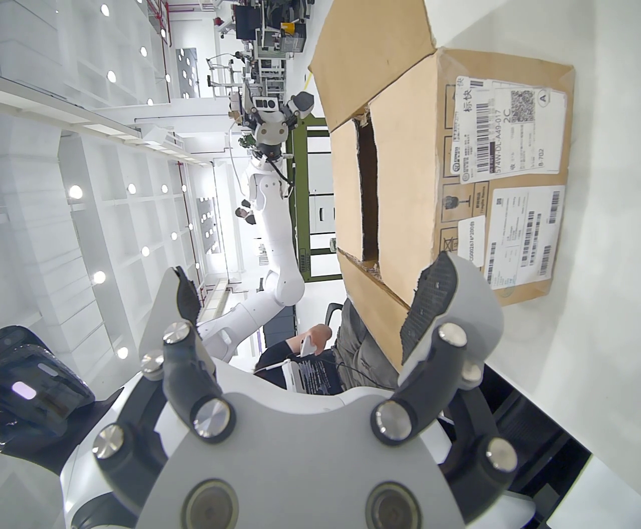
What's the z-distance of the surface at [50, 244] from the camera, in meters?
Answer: 3.759 m
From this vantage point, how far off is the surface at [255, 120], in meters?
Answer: 0.472 m
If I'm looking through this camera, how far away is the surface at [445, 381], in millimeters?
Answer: 62 mm
